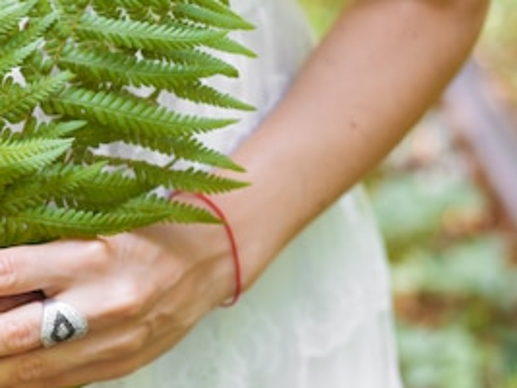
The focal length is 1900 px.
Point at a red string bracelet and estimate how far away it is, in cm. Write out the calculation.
Pixel: (231, 247)
Edge pixels: (210, 196), (237, 303)
Apparent size = √((237 − 210)² + (303 − 196)²) = 110 px
Real size ≈ 5.2 cm
Distance = focal length × real size ÷ apparent size = 1900 × 5.2 ÷ 110 = 89.8 cm
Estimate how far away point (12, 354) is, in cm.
83.5
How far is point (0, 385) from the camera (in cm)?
84.6
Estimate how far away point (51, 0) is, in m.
0.83
